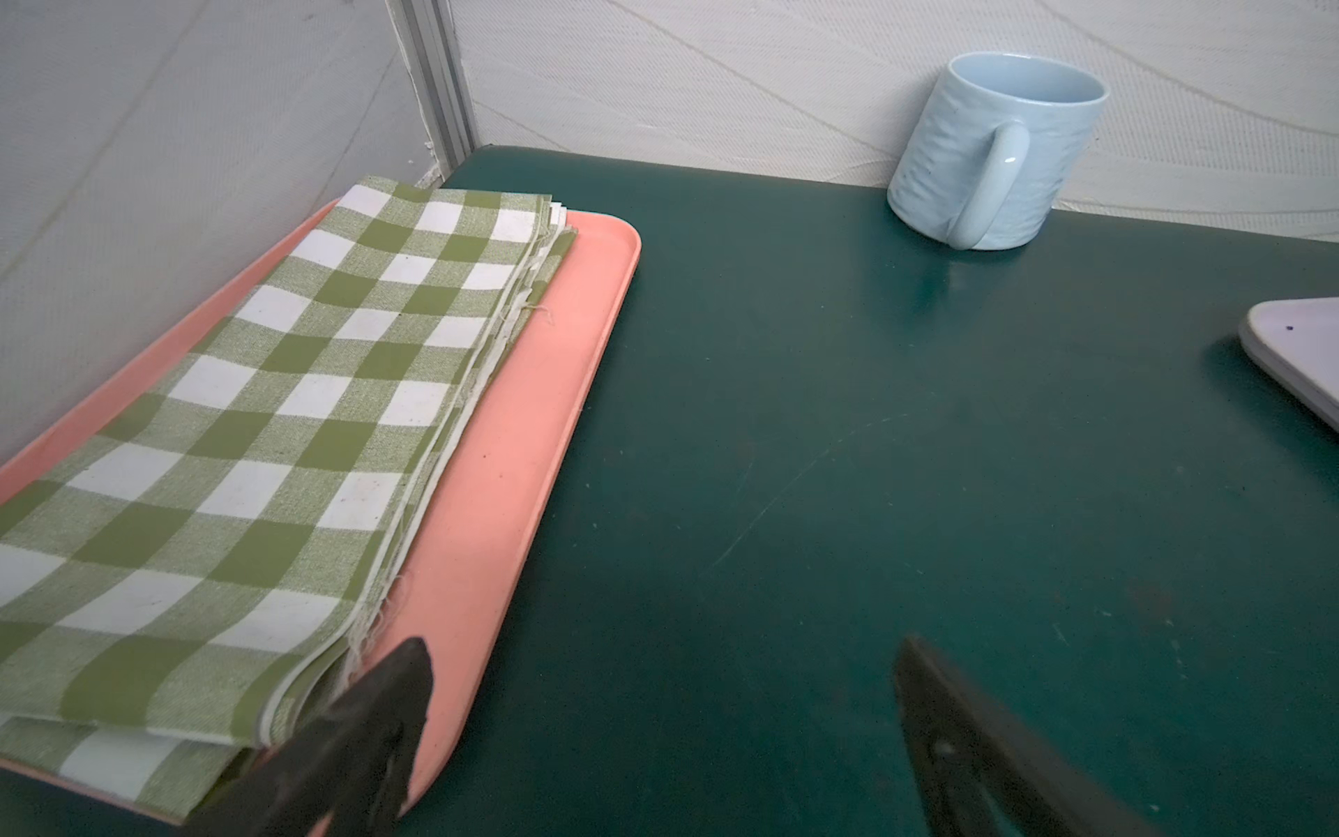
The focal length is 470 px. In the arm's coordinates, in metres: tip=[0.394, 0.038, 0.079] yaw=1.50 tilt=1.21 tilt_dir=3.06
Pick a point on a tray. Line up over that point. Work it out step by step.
Tray: at (448, 600)
Spot straight below the gripper: (660, 738)
Offset right in the image ~ -0.077 m
Offset up in the image ~ 0.039 m
Image right, in the arm's axes = (cos(yaw), sin(yaw)) = (cos(1.50), sin(1.50)) = (0.071, 0.997)
Image up, in the arm's axes = (-sin(yaw), cos(yaw)) = (-0.997, 0.071)
Move = offset right * image right + offset up * image up = -0.077 * (0.071, 0.997) + 0.039 * (-0.997, 0.071) = (-0.044, -0.074) m
Target = tip + move = (0.394, 0.038) + (-0.044, -0.074) = (0.350, -0.036) m
Distance to move = sqrt((-0.044)**2 + (-0.074)**2) = 0.086 m
Lined up before moving (within 0.02 m)? 0.086 >= 0.02, so no
